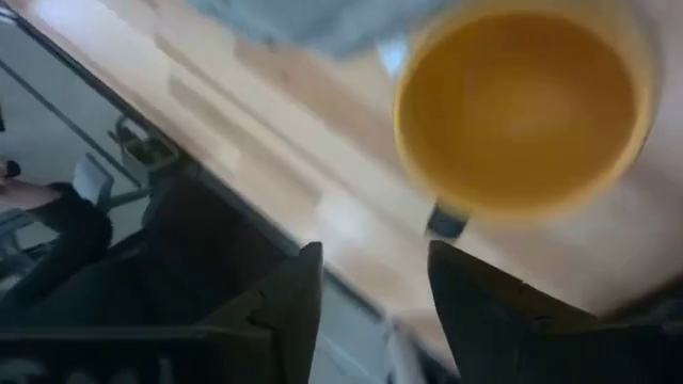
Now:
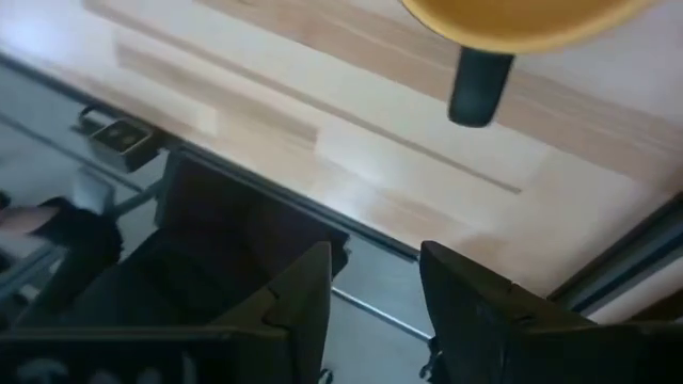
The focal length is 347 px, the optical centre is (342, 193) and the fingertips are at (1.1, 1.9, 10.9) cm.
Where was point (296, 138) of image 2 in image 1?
[302, 193]
